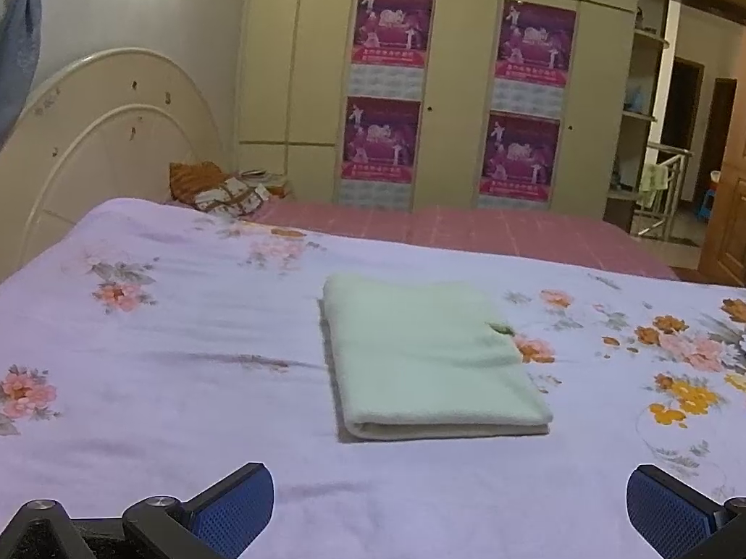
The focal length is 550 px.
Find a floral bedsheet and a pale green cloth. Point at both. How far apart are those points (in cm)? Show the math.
Floral bedsheet: at (152, 356), depth ≈ 49.3 cm
Pale green cloth: at (425, 359), depth ≈ 51.9 cm
Difference in the image plane ≈ 27.8 cm
Depth difference = 51.9 − 49.3 = 2.6 cm
Total distance = √(difference in the image plane² + depth difference²) = √(27.8² + 2.6²) = 27.9 cm
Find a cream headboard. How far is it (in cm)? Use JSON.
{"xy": [103, 134], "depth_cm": 130.4}
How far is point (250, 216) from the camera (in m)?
2.057
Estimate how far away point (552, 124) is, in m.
2.728
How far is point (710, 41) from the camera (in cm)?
553.8
